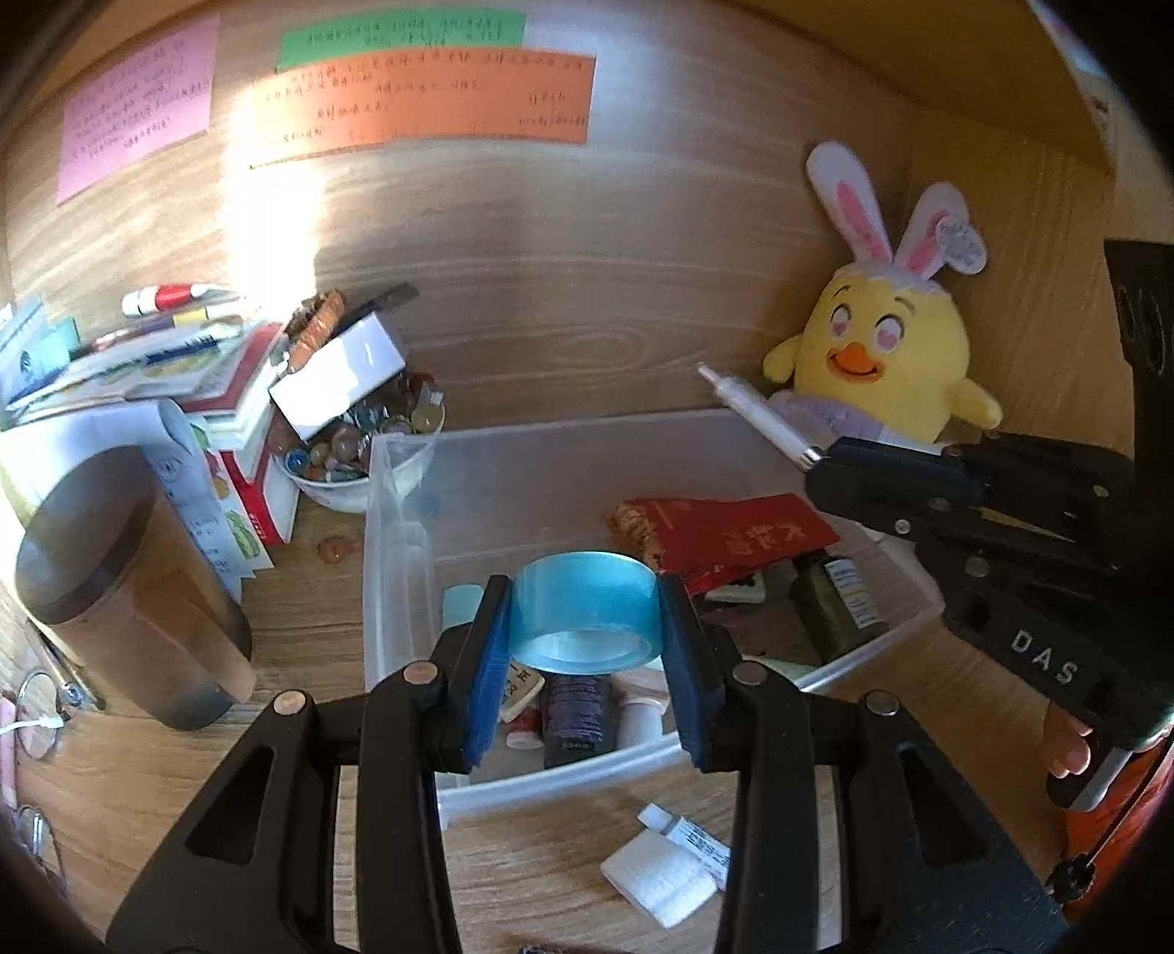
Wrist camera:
- In the real world, how wide is the blue tape roll located at column 585, row 613?
A: 0.8in
B: 2.4in
C: 4.2in
D: 1.4in
- D
- What depth would a depth sensor at the camera report for the red envelope located at column 734, row 539?
A: 16.7in
B: 2.7in
C: 9.1in
D: 5.0in
- C
- For the counter located at column 309, row 646 and the white pen located at column 756, row 418, whose distance to the camera is larger?
A: the white pen
B: the counter
- B
- The dark bottle located at column 837, row 598 is how far from the camera?
A: 15.9in
B: 7.7in
- B
- distance camera the yellow chick plush located at column 881, row 345
A: 3.5in
B: 6.0in
C: 10.3in
- C
